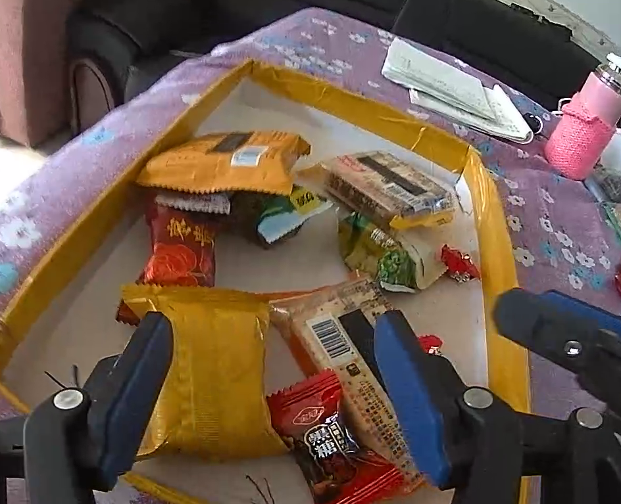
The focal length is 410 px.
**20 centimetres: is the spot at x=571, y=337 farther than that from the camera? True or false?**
false

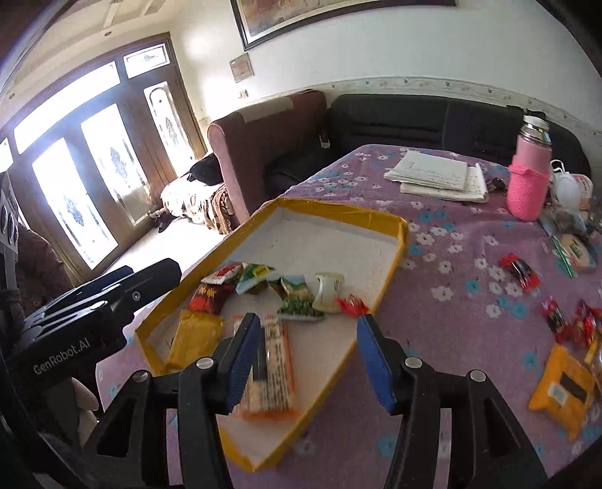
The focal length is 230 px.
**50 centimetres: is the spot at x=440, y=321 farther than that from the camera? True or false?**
false

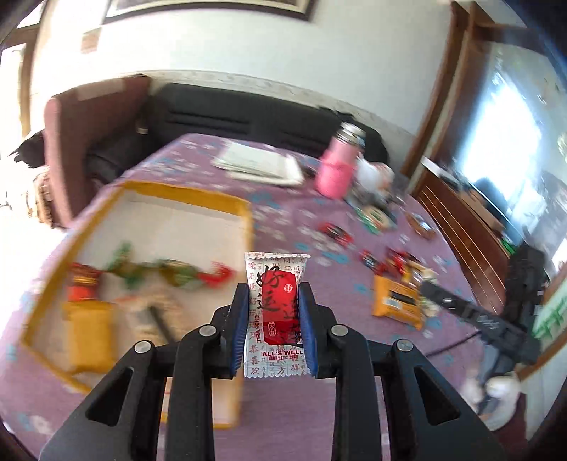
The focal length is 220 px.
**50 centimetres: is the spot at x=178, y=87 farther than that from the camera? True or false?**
true

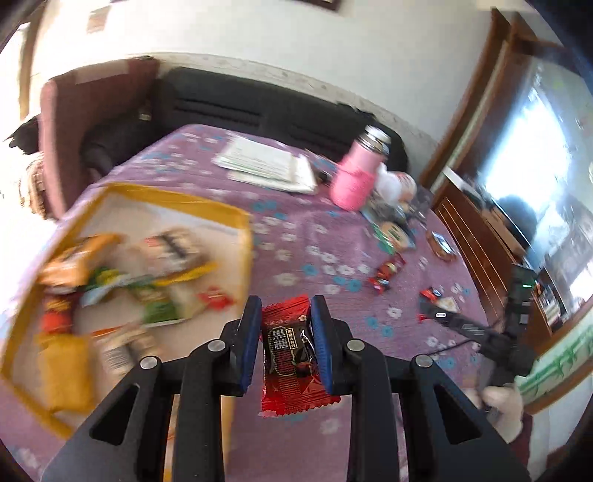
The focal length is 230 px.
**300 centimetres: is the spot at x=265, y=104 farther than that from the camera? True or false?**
false

